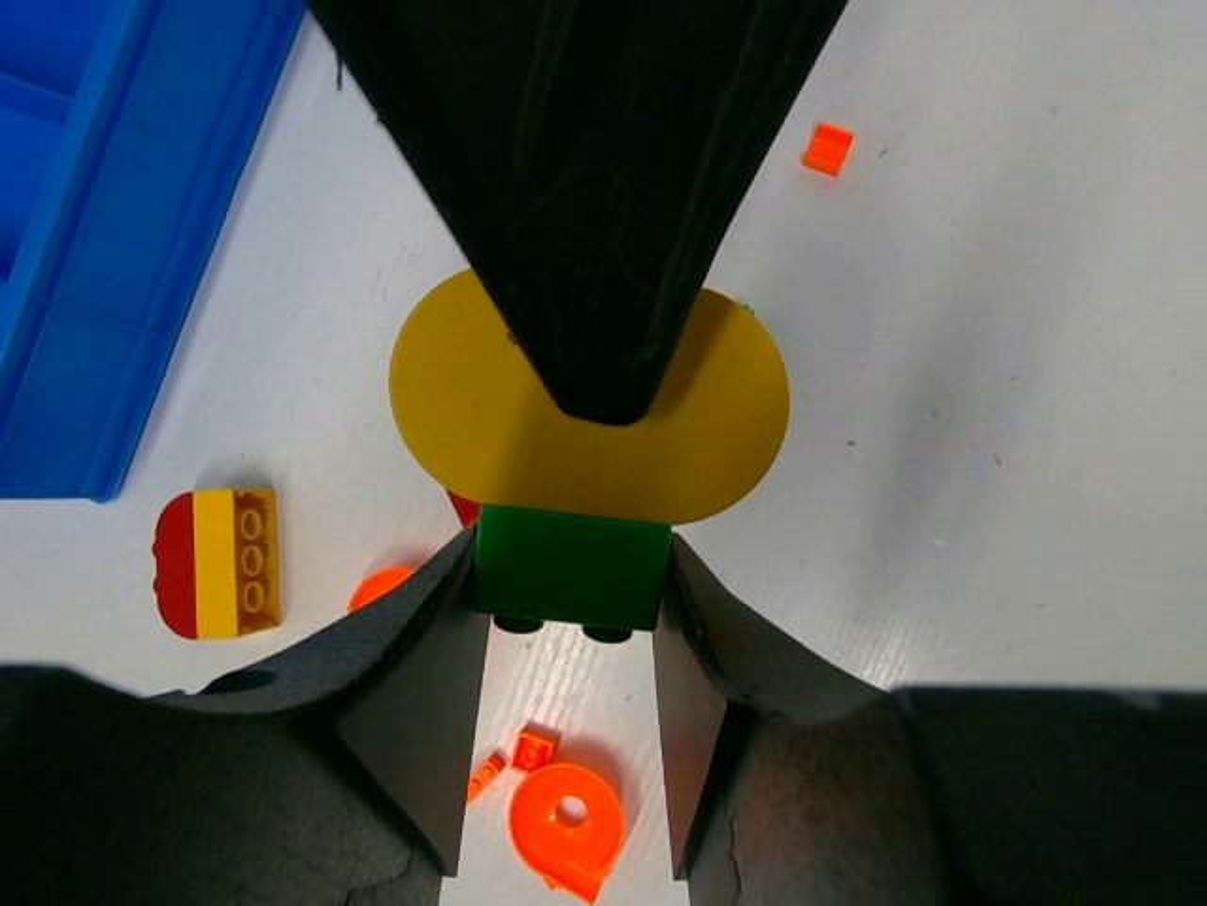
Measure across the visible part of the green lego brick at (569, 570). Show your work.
True span ≈ 1.8 cm
Opposite edges: (564, 621), (575, 516)
Span in pixels = √((575 - 564)² + (621 - 516)²) = 106 px
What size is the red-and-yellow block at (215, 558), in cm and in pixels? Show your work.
True span ≈ 6.3 cm
Opposite edges: (212, 489), (220, 636)
Span in pixels = √((220 - 212)² + (636 - 489)²) = 147 px
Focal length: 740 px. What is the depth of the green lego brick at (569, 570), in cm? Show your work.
Depth = focal length · true span / span in pixels = 740 · 1.8 / 106 = 12.6 cm
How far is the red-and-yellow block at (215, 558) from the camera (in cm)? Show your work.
Depth = focal length · true span / span in pixels = 740 · 6.3 / 147 = 31.7 cm
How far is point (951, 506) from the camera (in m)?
0.30
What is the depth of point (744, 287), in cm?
31.6
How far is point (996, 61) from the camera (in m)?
0.30
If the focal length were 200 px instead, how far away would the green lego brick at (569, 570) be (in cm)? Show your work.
Depth = focal length · true span / span in pixels = 200 · 1.8 / 106 = 3.4 cm
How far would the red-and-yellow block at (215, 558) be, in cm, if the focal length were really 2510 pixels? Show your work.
Depth = focal length · true span / span in pixels = 2510 · 6.3 / 147 = 107.6 cm
